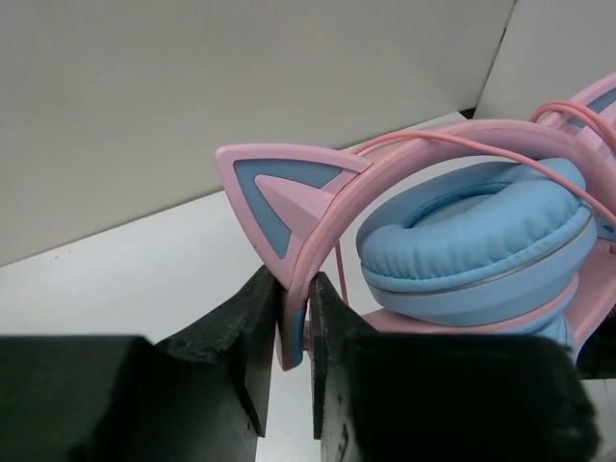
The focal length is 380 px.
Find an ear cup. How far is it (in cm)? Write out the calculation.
Position in the image: (474, 247)
Edge pixels: (366, 279), (591, 212)
Apparent size = √((591 - 366)² + (279 - 212)²) = 235 px
Physical size ≈ 8.2 cm
Depth = focal length × physical size / apparent size = 380 × 8.2 / 235 = 13.3 cm
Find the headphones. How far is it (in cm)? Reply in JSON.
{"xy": [493, 247], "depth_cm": 12.5}
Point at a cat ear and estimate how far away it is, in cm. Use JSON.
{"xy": [281, 187], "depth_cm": 12.2}
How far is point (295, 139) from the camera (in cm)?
79.0
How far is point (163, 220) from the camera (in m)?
0.76
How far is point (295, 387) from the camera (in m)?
0.56
